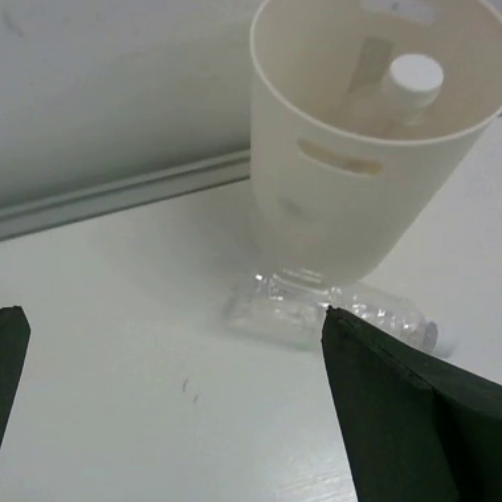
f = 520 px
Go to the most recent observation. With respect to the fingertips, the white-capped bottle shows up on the right side of the frame.
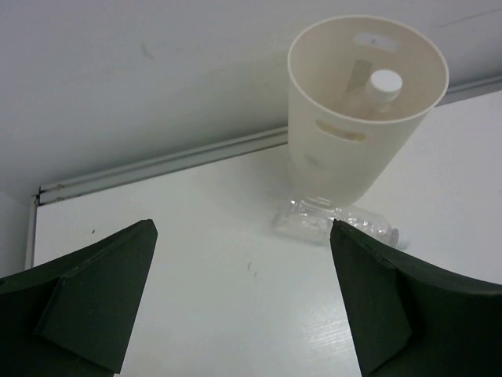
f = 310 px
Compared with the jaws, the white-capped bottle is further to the right in the image.
